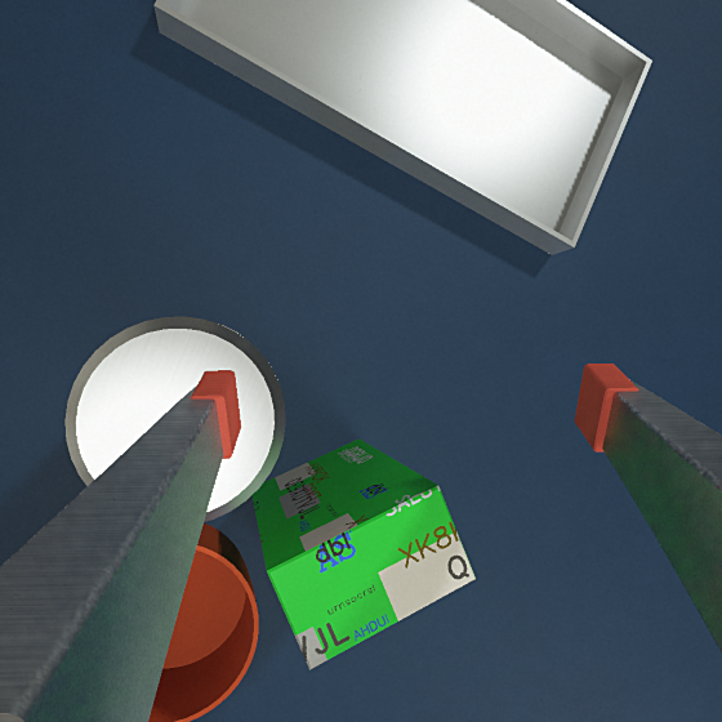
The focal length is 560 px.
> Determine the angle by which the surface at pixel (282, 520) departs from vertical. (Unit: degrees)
0
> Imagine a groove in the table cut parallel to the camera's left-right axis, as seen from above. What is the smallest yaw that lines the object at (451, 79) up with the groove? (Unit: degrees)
25
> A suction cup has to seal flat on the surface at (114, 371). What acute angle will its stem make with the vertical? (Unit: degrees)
0
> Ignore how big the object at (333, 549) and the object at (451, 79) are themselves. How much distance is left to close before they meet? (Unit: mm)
148
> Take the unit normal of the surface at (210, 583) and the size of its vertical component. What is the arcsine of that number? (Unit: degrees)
90
